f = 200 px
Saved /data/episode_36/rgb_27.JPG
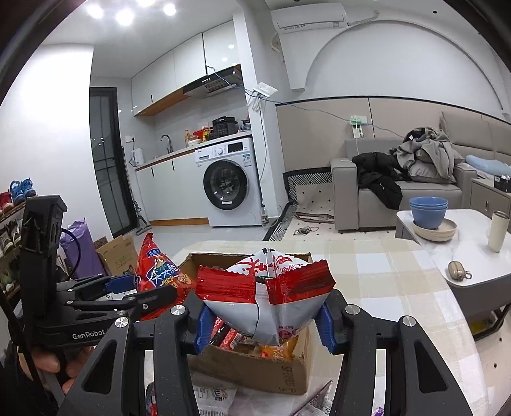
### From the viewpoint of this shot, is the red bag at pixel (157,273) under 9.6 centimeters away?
No

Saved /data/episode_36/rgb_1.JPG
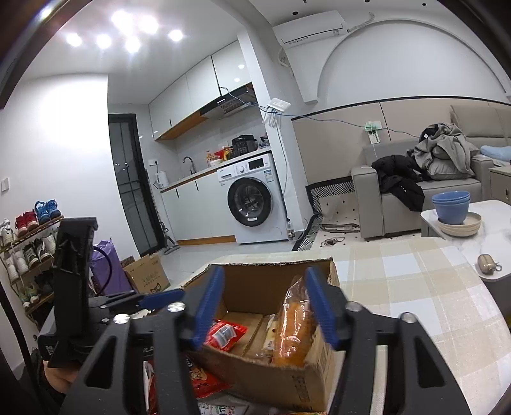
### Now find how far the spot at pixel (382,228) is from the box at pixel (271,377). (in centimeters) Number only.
178

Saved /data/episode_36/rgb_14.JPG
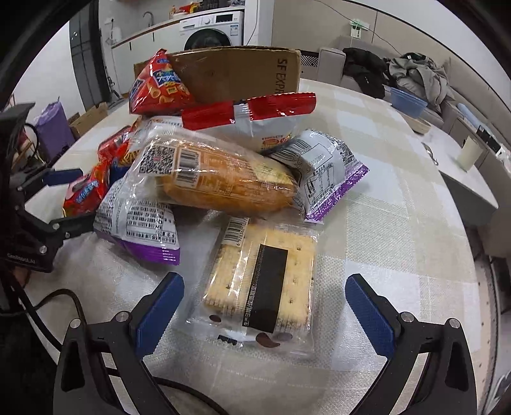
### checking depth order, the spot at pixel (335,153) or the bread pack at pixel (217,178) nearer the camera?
bread pack at pixel (217,178)

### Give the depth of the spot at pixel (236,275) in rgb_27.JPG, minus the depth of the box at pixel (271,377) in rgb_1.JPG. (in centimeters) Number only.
-3

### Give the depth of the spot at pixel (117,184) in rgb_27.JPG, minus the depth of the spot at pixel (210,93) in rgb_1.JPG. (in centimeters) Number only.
44

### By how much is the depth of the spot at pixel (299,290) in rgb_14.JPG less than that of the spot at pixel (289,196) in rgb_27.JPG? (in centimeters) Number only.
293

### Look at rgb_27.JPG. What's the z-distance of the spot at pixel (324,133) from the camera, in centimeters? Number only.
273

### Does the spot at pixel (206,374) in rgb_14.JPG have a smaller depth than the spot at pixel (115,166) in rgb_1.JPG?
Yes

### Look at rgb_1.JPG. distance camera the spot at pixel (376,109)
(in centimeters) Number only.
226

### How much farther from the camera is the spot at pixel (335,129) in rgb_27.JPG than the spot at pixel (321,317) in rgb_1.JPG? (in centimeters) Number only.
258

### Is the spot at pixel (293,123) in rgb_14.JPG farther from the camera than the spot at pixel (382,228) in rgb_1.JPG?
No

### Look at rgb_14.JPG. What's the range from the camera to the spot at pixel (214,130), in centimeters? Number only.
13

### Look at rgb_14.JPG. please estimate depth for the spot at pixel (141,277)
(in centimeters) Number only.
12

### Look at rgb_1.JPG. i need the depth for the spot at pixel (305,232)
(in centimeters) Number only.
219

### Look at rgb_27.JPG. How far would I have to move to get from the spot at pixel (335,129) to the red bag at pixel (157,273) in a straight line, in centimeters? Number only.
306

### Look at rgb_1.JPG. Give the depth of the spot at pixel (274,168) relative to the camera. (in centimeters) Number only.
208

